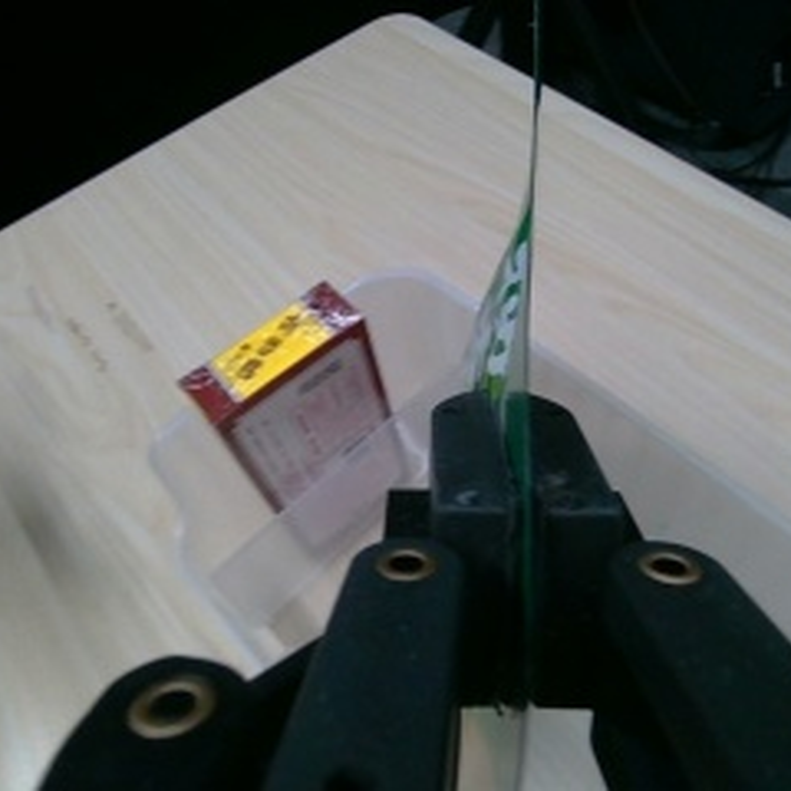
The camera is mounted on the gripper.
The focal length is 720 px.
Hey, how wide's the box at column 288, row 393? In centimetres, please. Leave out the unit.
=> 5.5
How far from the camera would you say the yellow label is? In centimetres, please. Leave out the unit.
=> 22.8
